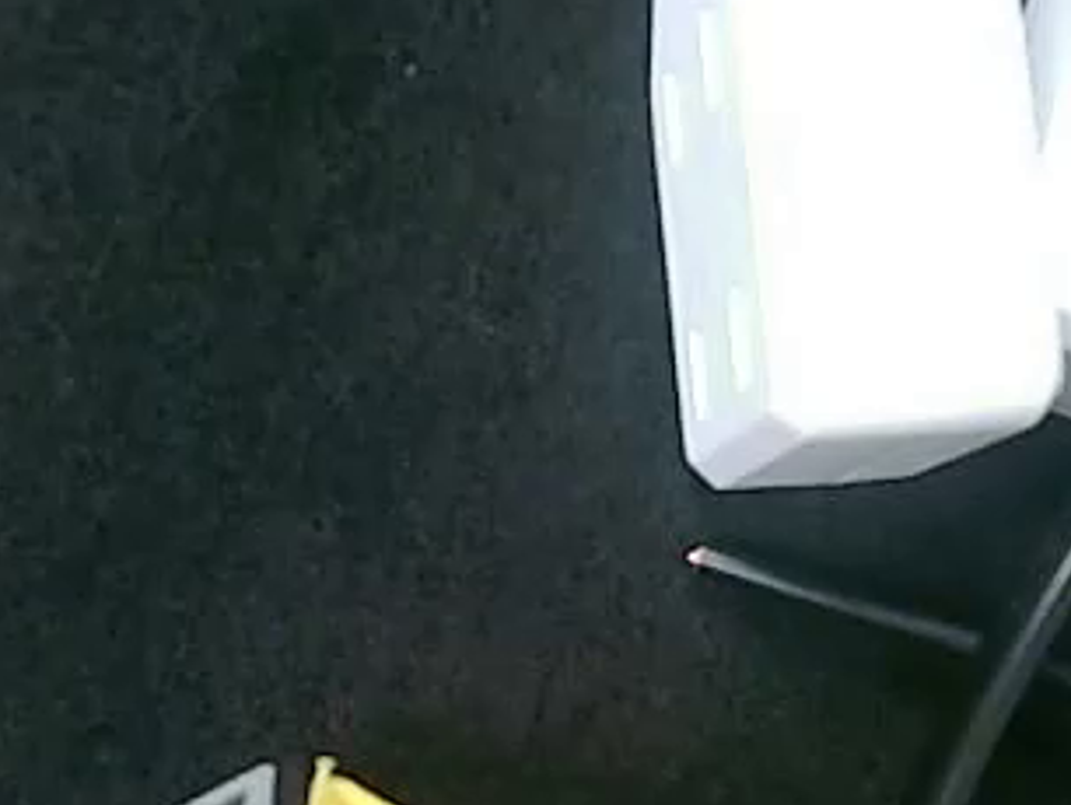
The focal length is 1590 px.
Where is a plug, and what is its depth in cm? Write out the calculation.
Pixel: (841, 89)
Endpoints: (655, 131), (1028, 93)
Apparent size = √((1028 - 655)² + (131 - 93)²) = 375 px
Actual size ≈ 2.7 cm
Depth = focal length · actual size / apparent size = 1590 · 2.7 / 375 = 11.4 cm
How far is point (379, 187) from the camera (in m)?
0.131
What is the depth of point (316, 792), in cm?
12.4
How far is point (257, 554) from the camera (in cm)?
12.9
